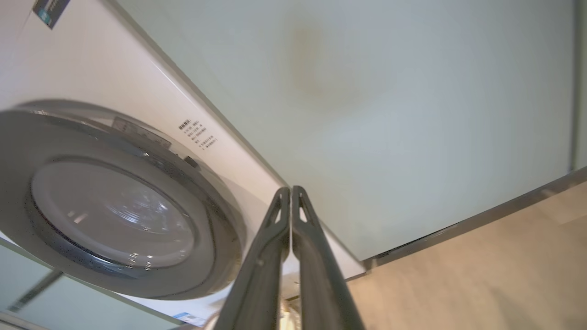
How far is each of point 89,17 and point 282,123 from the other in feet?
0.781

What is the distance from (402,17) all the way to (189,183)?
32.9 centimetres

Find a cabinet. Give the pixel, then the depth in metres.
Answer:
(390,115), 0.297 metres

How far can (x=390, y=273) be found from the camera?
0.529 m

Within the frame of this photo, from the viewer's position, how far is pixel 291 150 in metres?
0.330

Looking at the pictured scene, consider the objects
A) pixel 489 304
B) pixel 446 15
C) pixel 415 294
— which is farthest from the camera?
pixel 415 294

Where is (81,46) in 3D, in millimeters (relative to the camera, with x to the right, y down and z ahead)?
(-235, -133, 239)

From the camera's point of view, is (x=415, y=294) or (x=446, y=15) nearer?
(x=446, y=15)

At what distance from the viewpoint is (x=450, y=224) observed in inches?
17.07

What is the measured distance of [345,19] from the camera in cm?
23.4

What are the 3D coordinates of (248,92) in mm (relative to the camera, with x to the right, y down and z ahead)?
(-53, -89, 280)

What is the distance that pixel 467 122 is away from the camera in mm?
303

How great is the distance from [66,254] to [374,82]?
672 mm

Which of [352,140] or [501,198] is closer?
[352,140]

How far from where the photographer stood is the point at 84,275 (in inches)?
18.28

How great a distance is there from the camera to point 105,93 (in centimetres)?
27.4

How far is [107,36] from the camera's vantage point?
0.773 ft

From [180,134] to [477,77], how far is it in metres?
0.389
